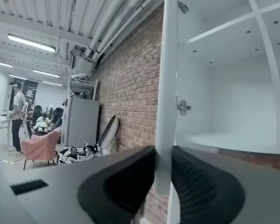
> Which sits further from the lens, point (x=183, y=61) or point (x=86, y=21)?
point (x=86, y=21)
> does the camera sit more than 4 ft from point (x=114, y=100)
yes
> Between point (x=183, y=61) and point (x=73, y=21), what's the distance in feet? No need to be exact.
9
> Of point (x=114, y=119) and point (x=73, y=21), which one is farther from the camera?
point (x=73, y=21)
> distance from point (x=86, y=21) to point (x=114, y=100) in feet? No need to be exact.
6
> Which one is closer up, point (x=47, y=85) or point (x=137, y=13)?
point (x=137, y=13)
